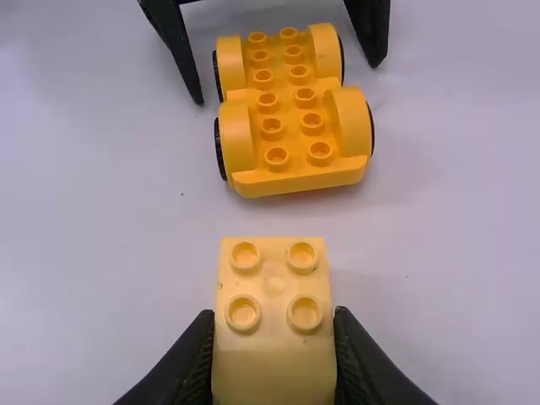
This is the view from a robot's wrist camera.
Prompt: For a 1 inch opening, is the block at (293, 131) narrow enough?
Response: no

Prompt: Estimate depth: the block at (293, 131).
Response: ~5.2 inches

